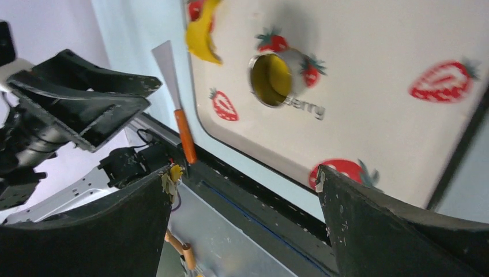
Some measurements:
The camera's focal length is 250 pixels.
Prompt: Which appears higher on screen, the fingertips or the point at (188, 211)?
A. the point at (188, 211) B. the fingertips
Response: B

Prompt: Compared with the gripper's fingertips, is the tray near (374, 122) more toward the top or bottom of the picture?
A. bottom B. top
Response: B

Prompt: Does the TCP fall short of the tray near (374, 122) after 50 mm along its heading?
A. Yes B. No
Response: A

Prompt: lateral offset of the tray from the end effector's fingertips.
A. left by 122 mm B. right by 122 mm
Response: B

